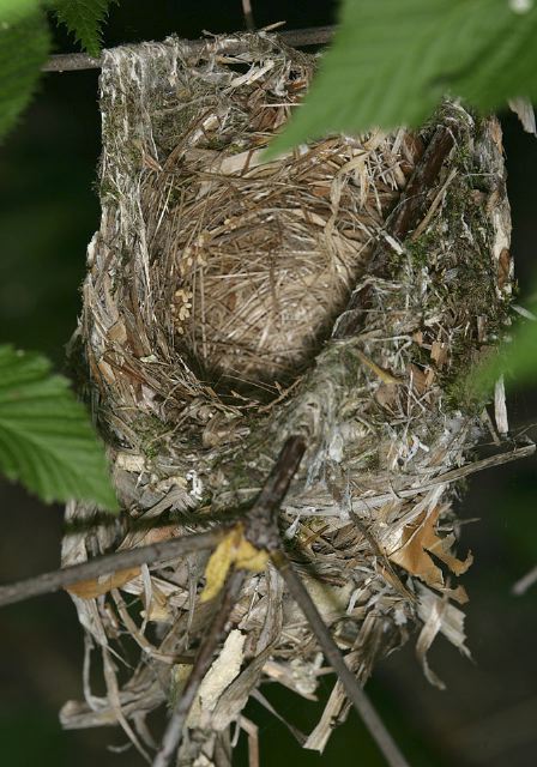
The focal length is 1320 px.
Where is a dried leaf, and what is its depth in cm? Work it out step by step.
Location: (435, 626)
Edges: (435, 595), (439, 688)
Apparent size = √((439 - 435)² + (688 - 595)²) = 93 px
Actual size ≈ 1.5 cm
Depth = focal length · actual size / apparent size = 1320 · 1.5 / 93 = 21.3 cm
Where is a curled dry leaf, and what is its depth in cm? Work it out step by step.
Location: (424, 548)
Edges: (406, 525), (466, 599)
Apparent size = √((466 - 406)² + (599 - 525)²) = 95 px
Actual size ≈ 1.5 cm
Depth = focal length · actual size / apparent size = 1320 · 1.5 / 95 = 20.8 cm
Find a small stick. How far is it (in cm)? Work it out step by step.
Location: (194, 43)
Edges: (41, 67), (333, 31)
Apparent size = √((333 - 41)² + (67 - 31)²) = 294 px
Actual size ≈ 4.5 cm
Depth = focal length · actual size / apparent size = 1320 · 4.5 / 294 = 20.2 cm
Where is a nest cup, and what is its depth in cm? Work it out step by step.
Location: (260, 217)
Edges: (257, 393), (264, 41)
Apparent size = √((264 - 257)² + (393 - 41)²) = 352 px
Actual size ≈ 6.2 cm
Depth = focal length · actual size / apparent size = 1320 · 6.2 / 352 = 23.2 cm
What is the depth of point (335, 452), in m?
0.184
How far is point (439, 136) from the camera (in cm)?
19.7
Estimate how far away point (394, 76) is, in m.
0.124
